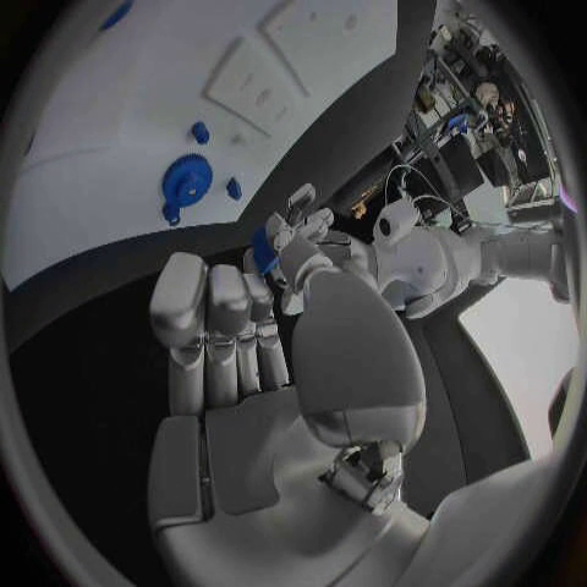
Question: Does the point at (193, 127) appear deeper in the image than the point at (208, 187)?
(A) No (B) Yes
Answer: A

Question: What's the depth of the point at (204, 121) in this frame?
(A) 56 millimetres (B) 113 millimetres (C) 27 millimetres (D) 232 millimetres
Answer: B

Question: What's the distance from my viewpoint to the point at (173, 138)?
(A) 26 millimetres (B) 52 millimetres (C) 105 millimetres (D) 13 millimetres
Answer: C

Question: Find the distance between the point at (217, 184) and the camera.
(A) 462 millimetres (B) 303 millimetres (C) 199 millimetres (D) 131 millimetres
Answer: C

